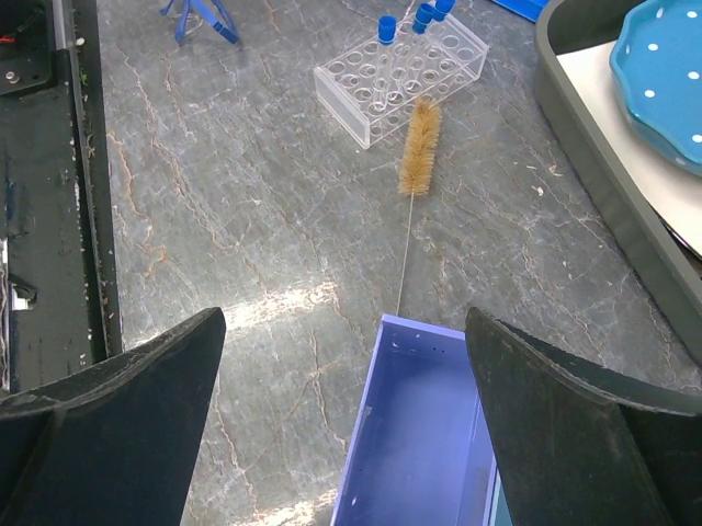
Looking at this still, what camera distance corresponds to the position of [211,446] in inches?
11.53

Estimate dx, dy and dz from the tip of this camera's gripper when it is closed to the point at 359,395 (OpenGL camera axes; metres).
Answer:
(0.009, -0.071, -0.151)

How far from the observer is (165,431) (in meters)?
0.103

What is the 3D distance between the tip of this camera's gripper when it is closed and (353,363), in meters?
0.167

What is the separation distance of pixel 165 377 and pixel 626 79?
1.201 feet

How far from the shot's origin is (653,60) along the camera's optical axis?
330 mm

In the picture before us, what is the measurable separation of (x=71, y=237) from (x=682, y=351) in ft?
1.568

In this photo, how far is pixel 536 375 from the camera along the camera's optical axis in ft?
0.314

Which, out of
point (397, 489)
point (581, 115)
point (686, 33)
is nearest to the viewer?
point (397, 489)

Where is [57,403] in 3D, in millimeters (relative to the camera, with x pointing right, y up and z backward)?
(-50, -24, -73)

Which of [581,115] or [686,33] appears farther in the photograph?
[686,33]

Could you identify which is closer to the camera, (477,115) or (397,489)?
(397,489)

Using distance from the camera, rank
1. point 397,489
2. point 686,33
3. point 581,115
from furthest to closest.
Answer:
point 686,33
point 581,115
point 397,489

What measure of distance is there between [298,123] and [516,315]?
0.247 m

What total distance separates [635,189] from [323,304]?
8.89 inches

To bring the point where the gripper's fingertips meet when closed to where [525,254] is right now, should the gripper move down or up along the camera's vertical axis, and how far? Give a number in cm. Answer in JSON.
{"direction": "up", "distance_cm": 2.8}

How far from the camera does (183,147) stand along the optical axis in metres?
0.386

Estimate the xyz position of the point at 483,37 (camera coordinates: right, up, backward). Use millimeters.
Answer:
(130, 220, -413)

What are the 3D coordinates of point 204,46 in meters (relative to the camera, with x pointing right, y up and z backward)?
(-0.146, 0.220, -0.430)

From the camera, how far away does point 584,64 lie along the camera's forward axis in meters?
0.349

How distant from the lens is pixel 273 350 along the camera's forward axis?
0.315m

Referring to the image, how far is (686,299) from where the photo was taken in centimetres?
26.3

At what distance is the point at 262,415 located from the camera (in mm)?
298

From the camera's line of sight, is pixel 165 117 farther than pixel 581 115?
Yes

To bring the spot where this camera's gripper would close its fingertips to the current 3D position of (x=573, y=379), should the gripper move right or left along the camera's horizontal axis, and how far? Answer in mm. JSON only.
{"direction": "right", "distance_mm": 47}

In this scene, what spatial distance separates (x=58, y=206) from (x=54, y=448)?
37.5 centimetres

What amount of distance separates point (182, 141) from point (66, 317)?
0.580 ft
